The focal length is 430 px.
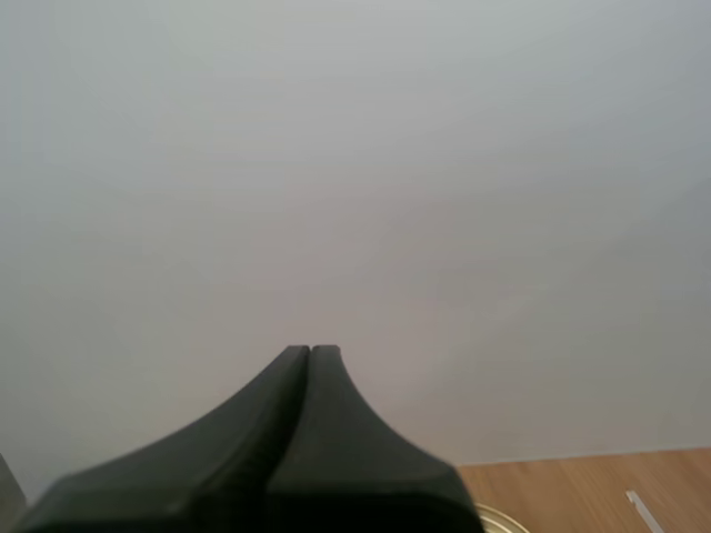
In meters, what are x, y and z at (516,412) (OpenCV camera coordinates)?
(0.190, 0.184, 0.536)

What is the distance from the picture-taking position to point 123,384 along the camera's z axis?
0.508 metres

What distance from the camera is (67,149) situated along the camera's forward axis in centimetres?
39.7

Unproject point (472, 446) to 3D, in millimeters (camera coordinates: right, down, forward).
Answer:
(141, 235, 556)

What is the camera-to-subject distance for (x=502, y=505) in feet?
1.664

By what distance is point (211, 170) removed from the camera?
411mm

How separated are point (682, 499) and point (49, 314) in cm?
74.3

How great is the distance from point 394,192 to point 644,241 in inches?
10.66

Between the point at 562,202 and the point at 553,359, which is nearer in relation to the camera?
the point at 562,202

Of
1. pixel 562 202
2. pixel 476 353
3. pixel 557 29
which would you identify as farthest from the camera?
pixel 476 353

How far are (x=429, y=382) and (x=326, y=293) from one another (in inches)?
6.66

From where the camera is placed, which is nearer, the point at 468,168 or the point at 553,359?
the point at 468,168

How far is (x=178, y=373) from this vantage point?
504mm

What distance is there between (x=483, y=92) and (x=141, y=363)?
0.468 metres

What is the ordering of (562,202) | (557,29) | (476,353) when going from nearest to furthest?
1. (557,29)
2. (562,202)
3. (476,353)

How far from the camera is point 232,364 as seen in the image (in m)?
0.501

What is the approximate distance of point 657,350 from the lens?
0.503m

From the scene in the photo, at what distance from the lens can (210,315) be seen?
473 mm

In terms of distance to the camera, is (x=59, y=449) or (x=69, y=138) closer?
(x=69, y=138)

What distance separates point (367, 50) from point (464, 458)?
49.7 centimetres

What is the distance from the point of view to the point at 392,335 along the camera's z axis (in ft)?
1.607

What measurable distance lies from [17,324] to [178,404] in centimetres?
19.3

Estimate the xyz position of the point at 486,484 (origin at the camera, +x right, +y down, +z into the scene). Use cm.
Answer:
(15.3, 27.4, 53.5)
